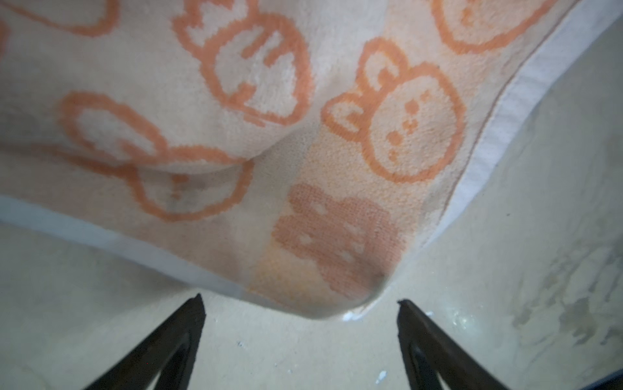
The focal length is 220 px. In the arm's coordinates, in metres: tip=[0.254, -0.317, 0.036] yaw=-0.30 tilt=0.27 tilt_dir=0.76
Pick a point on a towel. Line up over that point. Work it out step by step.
Towel: pixel (260, 145)
Where the gripper would land: (291, 280)
Error right in the picture ≈ -0.013 m
Error up in the picture ≈ 0.067 m
Picture right, in the arm's axes = (cos(yaw), sin(yaw)) = (cos(-0.30), sin(-0.30)) = (0.955, -0.296)
Picture up, in the arm's axes = (-sin(yaw), cos(yaw)) = (0.296, 0.955)
Move = error right * picture right + error up * picture up = -0.013 * (0.955, -0.296) + 0.067 * (0.296, 0.955) = (0.007, 0.068) m
New position = tip + move = (0.254, -0.317) + (0.007, 0.068) = (0.261, -0.249) m
Length of the move = sqrt(0.007^2 + 0.068^2) = 0.068 m
Lined up to begin with (within 0.02 m)? 0.068 >= 0.02, so no
